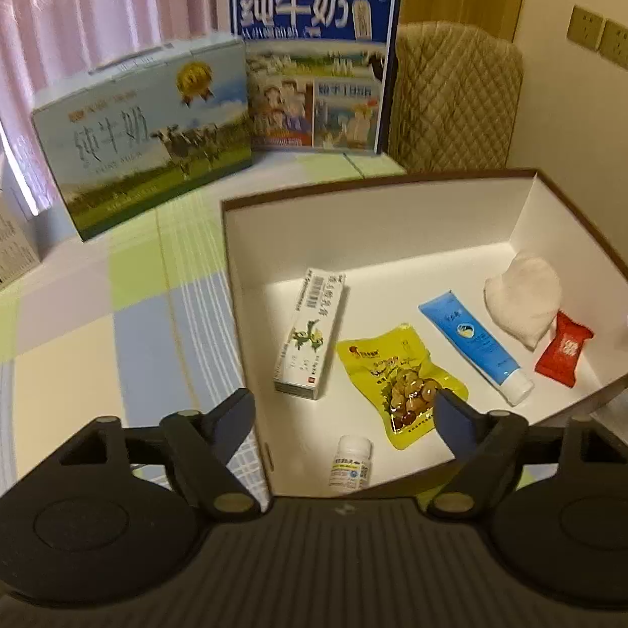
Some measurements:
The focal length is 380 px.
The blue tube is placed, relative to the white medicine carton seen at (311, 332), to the right in this shot.
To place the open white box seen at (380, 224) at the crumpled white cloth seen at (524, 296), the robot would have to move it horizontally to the right in the image.
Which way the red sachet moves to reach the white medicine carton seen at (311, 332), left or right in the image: left.
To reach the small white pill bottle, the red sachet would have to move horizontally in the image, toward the left.
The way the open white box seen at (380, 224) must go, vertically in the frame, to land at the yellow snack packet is down.
